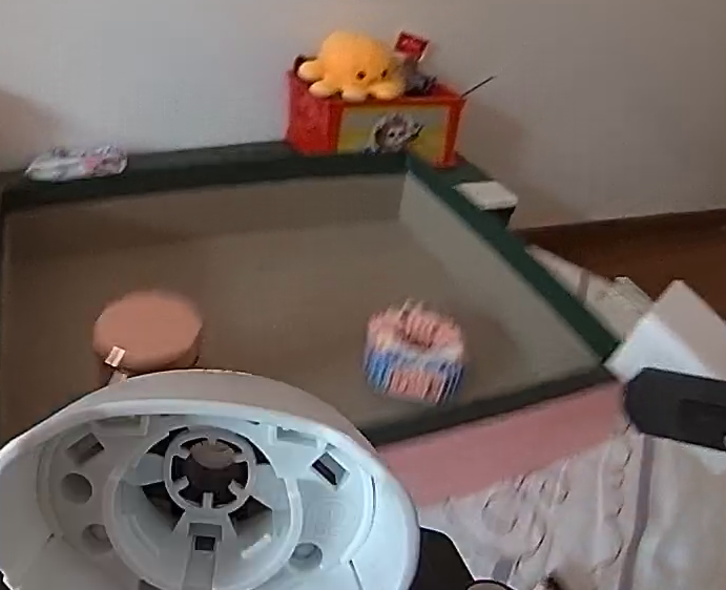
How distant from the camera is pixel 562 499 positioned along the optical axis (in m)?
0.288

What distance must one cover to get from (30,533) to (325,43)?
1266mm

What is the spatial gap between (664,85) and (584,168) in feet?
1.418

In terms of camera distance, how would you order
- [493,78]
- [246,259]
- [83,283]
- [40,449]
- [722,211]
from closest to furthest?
[40,449] → [83,283] → [246,259] → [493,78] → [722,211]

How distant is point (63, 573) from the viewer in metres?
0.074

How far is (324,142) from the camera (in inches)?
49.70

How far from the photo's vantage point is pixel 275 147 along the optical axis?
4.558ft

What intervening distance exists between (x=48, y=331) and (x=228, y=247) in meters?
0.136

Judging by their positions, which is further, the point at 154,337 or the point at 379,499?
the point at 154,337

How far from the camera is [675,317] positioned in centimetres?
18.1

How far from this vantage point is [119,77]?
3.902ft

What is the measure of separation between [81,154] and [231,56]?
1.237ft

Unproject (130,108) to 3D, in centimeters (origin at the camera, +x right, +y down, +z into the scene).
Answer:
(-46.6, -39.2, 123.7)

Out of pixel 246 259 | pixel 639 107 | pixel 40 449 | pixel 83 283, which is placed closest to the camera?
pixel 40 449

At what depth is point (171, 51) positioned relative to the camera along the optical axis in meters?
1.213

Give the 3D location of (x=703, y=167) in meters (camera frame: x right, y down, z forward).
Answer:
(1.370, -0.488, 2.269)

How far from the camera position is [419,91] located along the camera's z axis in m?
1.363

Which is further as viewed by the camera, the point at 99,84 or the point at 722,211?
the point at 722,211

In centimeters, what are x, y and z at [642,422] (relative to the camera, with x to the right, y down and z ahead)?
(8.2, 3.5, 17.1)

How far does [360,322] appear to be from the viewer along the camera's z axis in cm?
37.1

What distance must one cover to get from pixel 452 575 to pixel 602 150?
2071 millimetres

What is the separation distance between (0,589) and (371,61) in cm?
123.8

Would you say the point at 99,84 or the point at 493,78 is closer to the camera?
the point at 99,84
